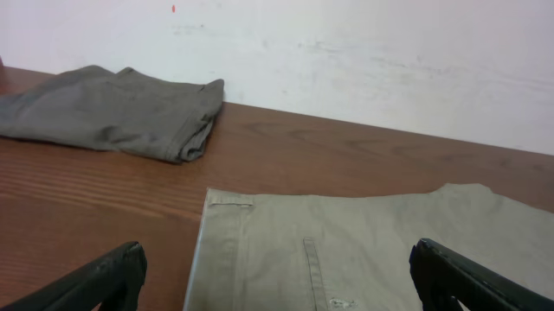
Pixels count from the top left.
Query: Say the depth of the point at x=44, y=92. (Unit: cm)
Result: 44.7 centimetres
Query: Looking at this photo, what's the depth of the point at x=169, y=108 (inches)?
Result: 16.8 inches
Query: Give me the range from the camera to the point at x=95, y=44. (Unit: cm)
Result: 54.3 centimetres
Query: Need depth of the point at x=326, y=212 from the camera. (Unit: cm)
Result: 36.0 centimetres
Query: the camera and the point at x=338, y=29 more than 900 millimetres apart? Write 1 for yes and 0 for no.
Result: 0
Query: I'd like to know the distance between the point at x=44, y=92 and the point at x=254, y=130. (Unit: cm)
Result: 34.5 centimetres
